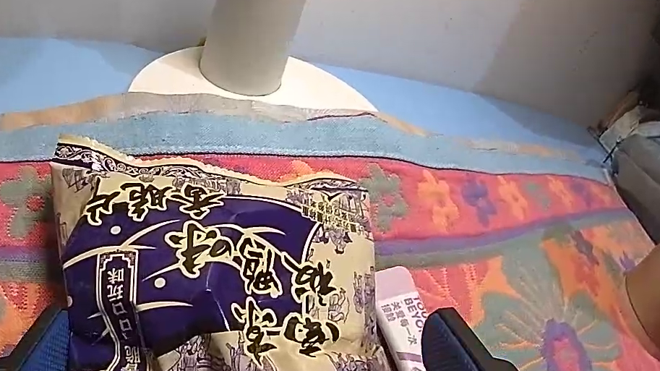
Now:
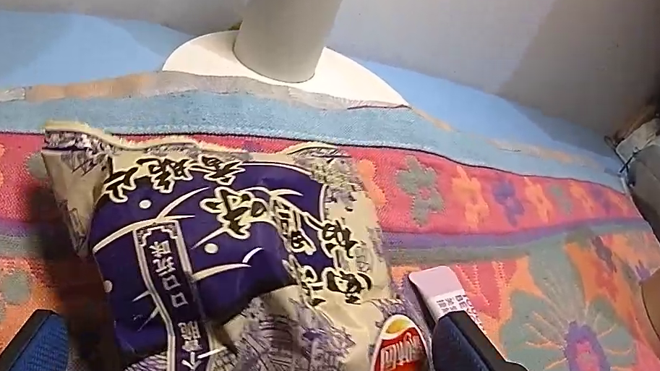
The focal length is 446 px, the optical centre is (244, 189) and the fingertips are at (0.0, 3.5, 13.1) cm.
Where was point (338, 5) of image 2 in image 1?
[298, 17]
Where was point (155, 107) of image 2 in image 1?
[119, 130]
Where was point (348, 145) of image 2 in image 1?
[308, 155]
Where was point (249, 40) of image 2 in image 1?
[214, 55]
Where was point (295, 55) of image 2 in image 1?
[259, 68]
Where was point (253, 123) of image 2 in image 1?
[212, 141]
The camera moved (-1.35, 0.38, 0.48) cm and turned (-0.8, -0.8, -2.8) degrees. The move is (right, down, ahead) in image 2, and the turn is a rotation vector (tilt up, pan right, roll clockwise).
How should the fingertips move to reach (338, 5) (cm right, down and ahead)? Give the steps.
In image 1: (298, 17)
Lens distortion: too large to triangulate
Depth by eye: about 22.6 cm
Right of the camera: about 5.2 cm
Down from the camera: about -10.1 cm
From the fingertips = (right, down, depth) - fingertips = (5.2, -10.1, 22.6) - (0.0, 3.5, 13.1) = (5.2, -13.6, 9.5) cm
If I closed now, would that point be between the fingertips? no
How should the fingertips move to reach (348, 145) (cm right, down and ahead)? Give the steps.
In image 1: (308, 155)
Lens distortion: small
With the camera's turn undone = (308, 155) rotated by (0.8, 0.8, 2.8) degrees = (316, 152)
Disparity in x = 316 - 348 = -32 px
Pixels from centre = 316 - 244 = 72 px
Depth = (focal length * move right - pixels from centre * move ahead) / disparity = (446 * (-1.35) - 72 * 0.48) / (-32) = (-602.1 - 34.56) / (-32) = -636.66 / (-32) = 19.9 cm
Right of the camera: about 4.8 cm
Down from the camera: about -2.0 cm
From the fingertips = (right, down, depth) - fingertips = (4.8, -2.0, 19.9) - (0.0, 3.5, 13.1) = (4.8, -5.5, 6.8) cm
If I closed now, would that point be between the fingertips? no
